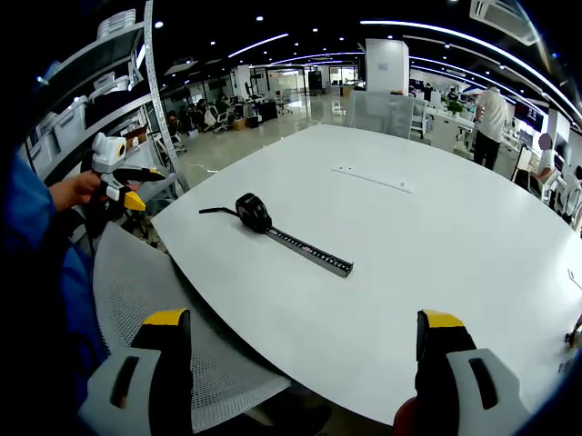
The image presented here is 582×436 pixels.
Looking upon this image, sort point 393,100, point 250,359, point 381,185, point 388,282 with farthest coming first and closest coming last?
point 393,100, point 381,185, point 388,282, point 250,359

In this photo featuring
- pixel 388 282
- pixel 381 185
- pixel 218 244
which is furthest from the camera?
pixel 381 185

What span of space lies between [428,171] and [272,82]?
642.0 cm

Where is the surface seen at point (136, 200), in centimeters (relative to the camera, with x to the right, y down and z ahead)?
(-28.0, -3.9, 24.6)

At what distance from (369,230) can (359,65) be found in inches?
256.25

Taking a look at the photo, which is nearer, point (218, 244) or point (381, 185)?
point (218, 244)

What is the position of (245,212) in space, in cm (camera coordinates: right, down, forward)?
(-12.5, -2.6, 44.6)

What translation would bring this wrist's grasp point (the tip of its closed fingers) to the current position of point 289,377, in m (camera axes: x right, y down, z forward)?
(-0.018, 0.175, 0.101)

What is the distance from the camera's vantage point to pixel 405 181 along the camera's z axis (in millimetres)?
579

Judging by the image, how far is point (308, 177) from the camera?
64.3 cm

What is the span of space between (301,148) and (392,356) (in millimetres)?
864

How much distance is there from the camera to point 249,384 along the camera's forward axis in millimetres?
192

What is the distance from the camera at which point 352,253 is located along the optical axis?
0.388 metres

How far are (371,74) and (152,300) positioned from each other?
231.43 inches

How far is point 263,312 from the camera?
1.030 ft

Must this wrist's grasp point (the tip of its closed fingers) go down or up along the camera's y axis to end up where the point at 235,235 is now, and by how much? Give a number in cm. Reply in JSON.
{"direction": "up", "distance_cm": 3.0}

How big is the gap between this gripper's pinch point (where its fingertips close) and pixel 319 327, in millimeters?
195

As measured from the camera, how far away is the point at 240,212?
0.465 meters

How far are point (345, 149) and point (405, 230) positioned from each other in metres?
0.533

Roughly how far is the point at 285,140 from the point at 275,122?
4178 mm

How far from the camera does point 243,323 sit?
0.297 meters

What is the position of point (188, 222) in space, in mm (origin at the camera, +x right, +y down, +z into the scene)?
(-346, -3, 538)

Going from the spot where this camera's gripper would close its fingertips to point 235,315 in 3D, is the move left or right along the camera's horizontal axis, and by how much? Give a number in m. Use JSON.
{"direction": "left", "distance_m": 0.118}

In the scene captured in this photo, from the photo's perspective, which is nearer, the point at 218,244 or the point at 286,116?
the point at 218,244

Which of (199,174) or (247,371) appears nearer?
(247,371)

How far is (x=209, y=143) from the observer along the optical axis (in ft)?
13.273

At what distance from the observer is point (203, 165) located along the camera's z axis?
9.667 ft
